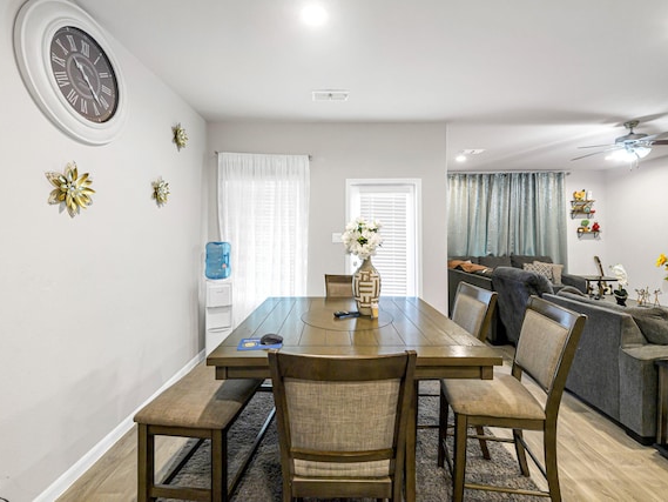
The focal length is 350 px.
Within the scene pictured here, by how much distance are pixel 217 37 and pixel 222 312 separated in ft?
7.80

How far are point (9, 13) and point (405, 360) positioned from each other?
7.21 feet

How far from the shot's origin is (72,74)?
71.5 inches

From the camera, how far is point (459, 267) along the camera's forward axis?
564 cm

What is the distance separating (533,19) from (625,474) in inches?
103

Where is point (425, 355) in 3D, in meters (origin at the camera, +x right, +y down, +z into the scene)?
(0.36, 0.41, 1.41)

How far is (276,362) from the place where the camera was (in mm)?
1073

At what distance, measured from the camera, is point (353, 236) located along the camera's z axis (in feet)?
6.64

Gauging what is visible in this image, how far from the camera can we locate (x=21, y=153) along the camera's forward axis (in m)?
1.54

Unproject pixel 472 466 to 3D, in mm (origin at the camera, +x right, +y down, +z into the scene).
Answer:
(776, 1213, 2025)

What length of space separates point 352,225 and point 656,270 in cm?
650

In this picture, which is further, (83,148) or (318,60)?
(318,60)

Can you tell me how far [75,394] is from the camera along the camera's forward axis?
74.2 inches

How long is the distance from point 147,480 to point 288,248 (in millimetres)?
2674

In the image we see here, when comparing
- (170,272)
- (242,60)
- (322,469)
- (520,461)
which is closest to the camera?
(322,469)

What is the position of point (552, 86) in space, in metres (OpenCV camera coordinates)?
(1.84, -1.39, 3.06)

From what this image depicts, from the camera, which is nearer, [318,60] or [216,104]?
[318,60]

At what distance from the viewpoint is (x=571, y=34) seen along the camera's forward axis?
230cm

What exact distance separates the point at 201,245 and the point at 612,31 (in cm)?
373

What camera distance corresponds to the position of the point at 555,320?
1657mm

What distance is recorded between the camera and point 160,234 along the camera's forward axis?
2857 mm

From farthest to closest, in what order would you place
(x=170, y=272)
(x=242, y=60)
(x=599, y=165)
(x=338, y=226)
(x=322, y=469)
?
(x=599, y=165), (x=338, y=226), (x=170, y=272), (x=242, y=60), (x=322, y=469)

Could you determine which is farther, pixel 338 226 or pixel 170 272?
pixel 338 226
